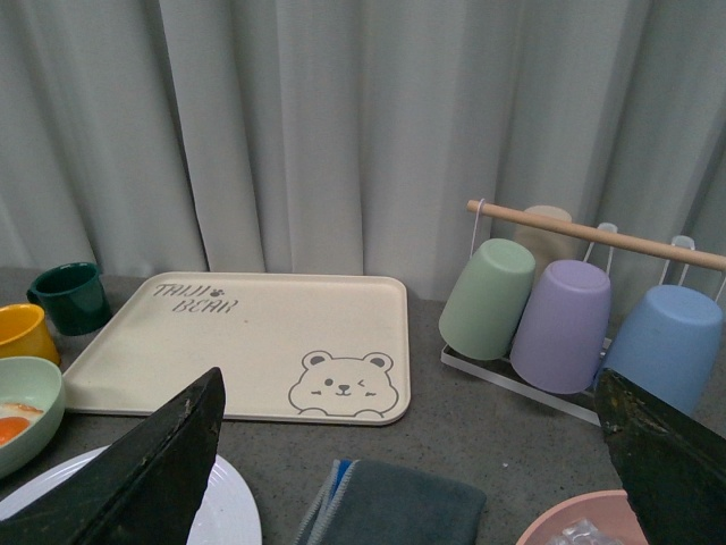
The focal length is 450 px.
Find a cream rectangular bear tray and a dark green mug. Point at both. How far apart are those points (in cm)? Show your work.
Cream rectangular bear tray: pixel (306, 346), depth ≈ 54.3 cm
Dark green mug: pixel (69, 290), depth ≈ 58.0 cm
Gap across the image ≈ 32.0 cm
Depth gap = 58.0 - 54.3 = 3.7 cm
Distance = sqrt(gap across the image^2 + depth gap^2) = sqrt(32.0^2 + 3.7^2) = 32.2 cm
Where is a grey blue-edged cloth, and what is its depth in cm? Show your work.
Position in the image: (369, 502)
Edge pixels: (313, 502), (484, 502)
Apparent size = 484 - 313 = 171 px
Real size ≈ 13.7 cm
Depth = focal length * real size / apparent size = 450 * 13.7 / 171 = 36.1 cm
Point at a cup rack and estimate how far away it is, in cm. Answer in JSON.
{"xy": [497, 371], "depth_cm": 48.7}
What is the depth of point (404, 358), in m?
0.524
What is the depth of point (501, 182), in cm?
57.9
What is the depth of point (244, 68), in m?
0.523
